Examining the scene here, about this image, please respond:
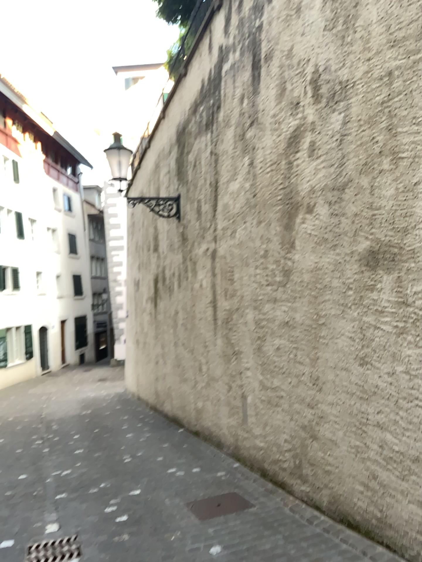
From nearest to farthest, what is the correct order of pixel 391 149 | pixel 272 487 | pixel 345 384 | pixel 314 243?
pixel 391 149 → pixel 345 384 → pixel 314 243 → pixel 272 487

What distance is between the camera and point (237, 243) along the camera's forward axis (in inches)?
194

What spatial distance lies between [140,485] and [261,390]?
142 centimetres

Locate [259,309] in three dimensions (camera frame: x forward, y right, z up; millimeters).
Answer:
(4398, 459, -323)

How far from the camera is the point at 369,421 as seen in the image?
280 cm

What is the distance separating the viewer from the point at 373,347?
2770 millimetres

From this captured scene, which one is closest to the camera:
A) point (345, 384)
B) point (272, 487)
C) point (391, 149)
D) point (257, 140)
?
point (391, 149)

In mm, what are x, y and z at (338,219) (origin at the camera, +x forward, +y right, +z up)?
(3113, 846, 365)

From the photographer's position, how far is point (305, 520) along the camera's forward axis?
329 centimetres

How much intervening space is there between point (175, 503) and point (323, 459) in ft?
4.52

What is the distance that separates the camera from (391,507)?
8.54 feet

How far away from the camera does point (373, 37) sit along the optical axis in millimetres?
2766

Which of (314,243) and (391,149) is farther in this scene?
(314,243)

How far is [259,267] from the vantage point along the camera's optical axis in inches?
173

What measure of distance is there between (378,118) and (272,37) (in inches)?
77.7

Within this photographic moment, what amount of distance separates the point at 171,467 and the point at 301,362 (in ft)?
6.54

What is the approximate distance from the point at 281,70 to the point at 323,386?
2609 millimetres

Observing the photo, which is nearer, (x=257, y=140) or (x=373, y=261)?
(x=373, y=261)

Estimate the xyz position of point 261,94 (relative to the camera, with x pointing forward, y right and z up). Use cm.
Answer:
(441, 48, 168)

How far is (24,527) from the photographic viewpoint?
389 centimetres

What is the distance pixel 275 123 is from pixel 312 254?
4.43ft

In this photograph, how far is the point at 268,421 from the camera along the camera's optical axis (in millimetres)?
4215

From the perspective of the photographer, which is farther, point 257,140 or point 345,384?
point 257,140
